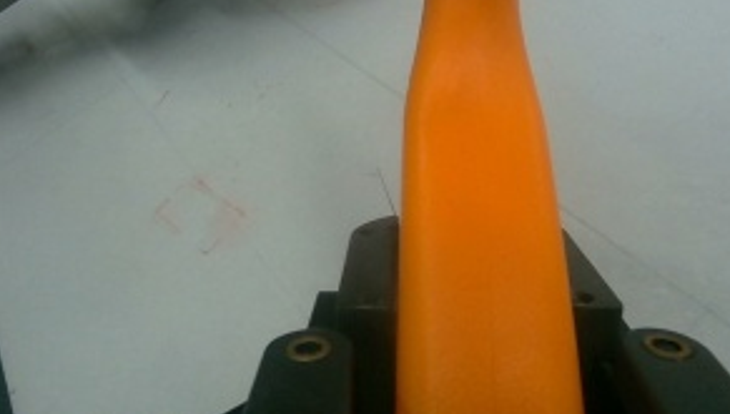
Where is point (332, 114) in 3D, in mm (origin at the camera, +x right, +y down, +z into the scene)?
(-14, -42, 252)

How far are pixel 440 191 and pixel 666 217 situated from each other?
123 millimetres

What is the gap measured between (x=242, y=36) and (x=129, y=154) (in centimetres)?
9.1

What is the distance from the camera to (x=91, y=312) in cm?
22.9

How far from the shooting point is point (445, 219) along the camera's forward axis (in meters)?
0.081

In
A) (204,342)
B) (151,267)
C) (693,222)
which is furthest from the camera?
(151,267)

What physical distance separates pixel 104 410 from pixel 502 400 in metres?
0.180

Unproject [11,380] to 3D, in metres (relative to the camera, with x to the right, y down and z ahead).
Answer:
(-0.141, 0.069, 0.224)

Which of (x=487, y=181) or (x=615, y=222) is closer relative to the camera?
(x=487, y=181)

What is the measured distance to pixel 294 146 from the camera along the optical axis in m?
0.247

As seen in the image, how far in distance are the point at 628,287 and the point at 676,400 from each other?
113 mm

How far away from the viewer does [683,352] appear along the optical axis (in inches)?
2.65

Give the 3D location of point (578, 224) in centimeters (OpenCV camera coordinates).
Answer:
(7.2, 0.6, 17.9)

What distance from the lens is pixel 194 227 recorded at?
0.782ft

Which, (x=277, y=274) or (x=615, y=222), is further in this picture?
(x=277, y=274)

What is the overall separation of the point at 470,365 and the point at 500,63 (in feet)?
0.175

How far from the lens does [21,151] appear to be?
12.52 inches

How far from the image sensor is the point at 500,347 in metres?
0.070

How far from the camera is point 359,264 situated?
9.2cm

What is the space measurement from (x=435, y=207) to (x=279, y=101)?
202 millimetres

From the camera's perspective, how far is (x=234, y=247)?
0.224 metres

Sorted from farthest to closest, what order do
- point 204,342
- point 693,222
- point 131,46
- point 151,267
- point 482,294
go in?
point 131,46 → point 151,267 → point 204,342 → point 693,222 → point 482,294

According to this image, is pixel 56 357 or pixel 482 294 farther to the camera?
pixel 56 357
